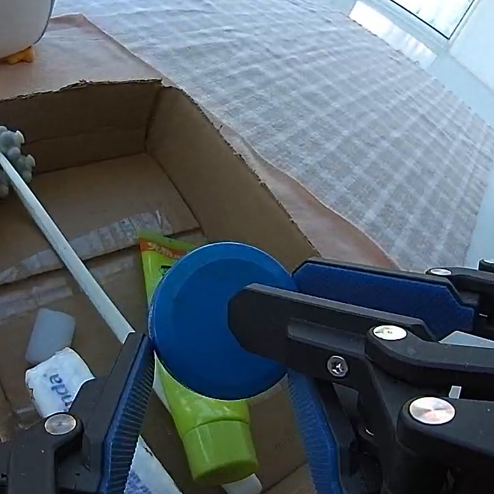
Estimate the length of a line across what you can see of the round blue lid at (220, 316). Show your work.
True size: about 4.7 cm
Opposite edges: (211, 396), (229, 242)
Size in pixels = sqrt((229 - 211)^2 + (396 - 242)^2) = 155 px
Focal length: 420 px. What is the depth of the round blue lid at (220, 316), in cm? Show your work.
Depth = focal length * true size / size in pixels = 420 * 4.7 / 155 = 12.7 cm
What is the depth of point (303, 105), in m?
0.461
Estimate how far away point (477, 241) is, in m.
0.426
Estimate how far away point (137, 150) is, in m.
0.304
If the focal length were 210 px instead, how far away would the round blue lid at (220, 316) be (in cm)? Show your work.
Depth = focal length * true size / size in pixels = 210 * 4.7 / 155 = 6.4 cm
